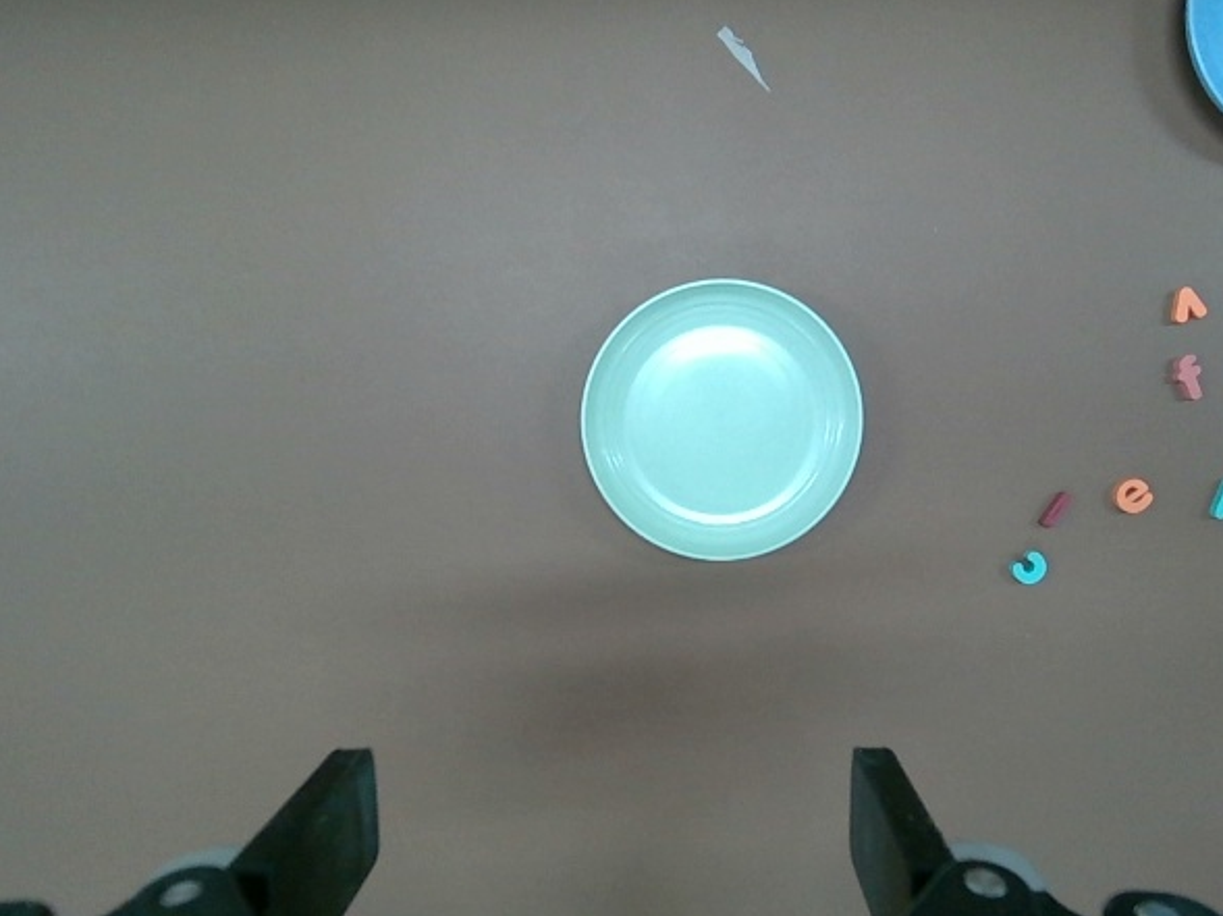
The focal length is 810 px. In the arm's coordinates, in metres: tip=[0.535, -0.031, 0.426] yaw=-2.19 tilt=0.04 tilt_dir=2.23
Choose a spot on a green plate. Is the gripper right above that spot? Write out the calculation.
Green plate: at (723, 401)
Where the gripper would land: (659, 476)
Gap right in the image: about 0.048 m
Gap up in the image: about 0.053 m
Image right, in the arm's axes = (cos(yaw), sin(yaw)) = (cos(-2.19), sin(-2.19)) = (-0.580, -0.814)
Image up, in the arm's axes = (-sin(yaw), cos(yaw)) = (0.814, -0.580)
Move = gap right * image right + gap up * image up = 0.048 * (-0.580, -0.814) + 0.053 * (0.814, -0.580) = (0.015, -0.070) m
New position = tip + move = (0.535, -0.031) + (0.015, -0.070) = (0.550, -0.101) m
Distance to move = sqrt(0.015^2 + (-0.070)^2) = 0.072 m
Lined up (within 0.02 m)? 0.072 >= 0.02, so no
